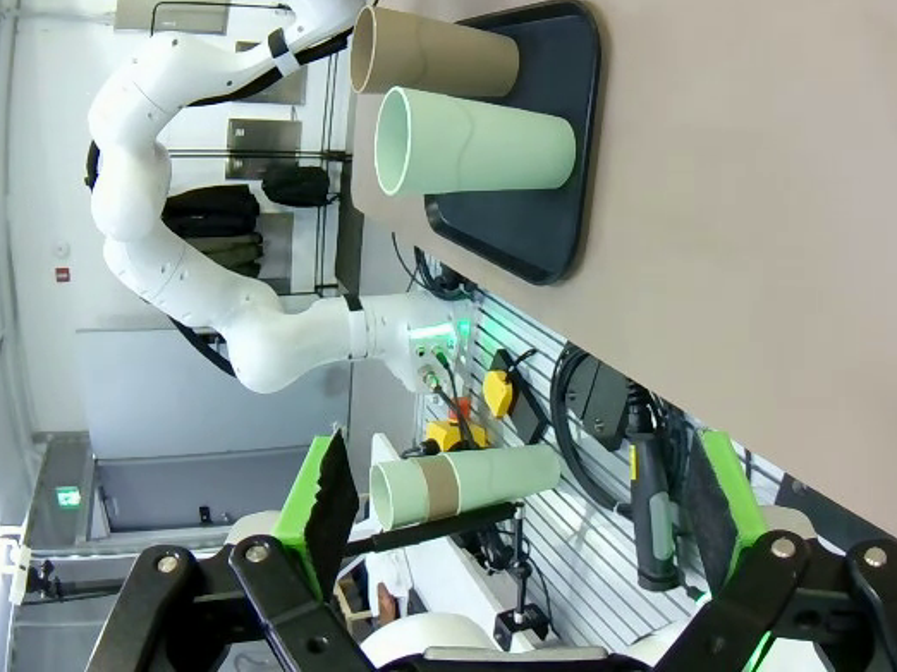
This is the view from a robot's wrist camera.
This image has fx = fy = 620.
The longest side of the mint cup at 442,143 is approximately 17.3 cm.
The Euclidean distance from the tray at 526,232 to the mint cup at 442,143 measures 17.5 cm.
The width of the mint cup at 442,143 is 7.1 cm.
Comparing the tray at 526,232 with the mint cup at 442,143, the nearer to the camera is the mint cup.
